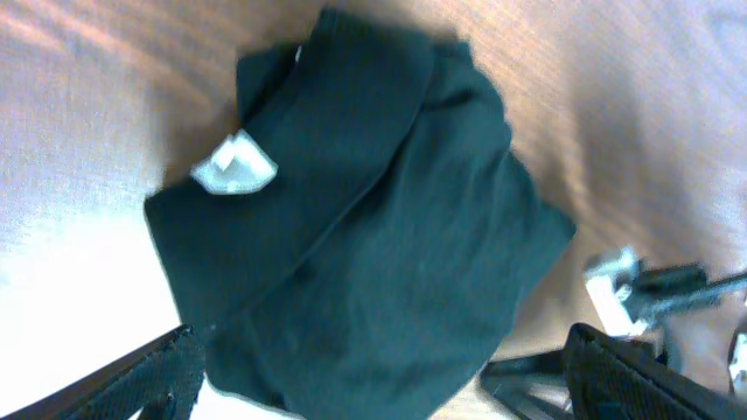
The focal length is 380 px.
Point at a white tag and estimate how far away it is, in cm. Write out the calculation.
Pixel: (239, 169)
Opposite edges: (216, 150), (252, 191)
Span in pixels = sqrt((252 - 216)^2 + (191 - 150)^2) = 55 px
True span: about 2.7 cm
Depth = focal length * true span / span in pixels = 380 * 2.7 / 55 = 18.7 cm
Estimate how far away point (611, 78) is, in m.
0.31
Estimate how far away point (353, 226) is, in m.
0.20
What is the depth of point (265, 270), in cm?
18.0
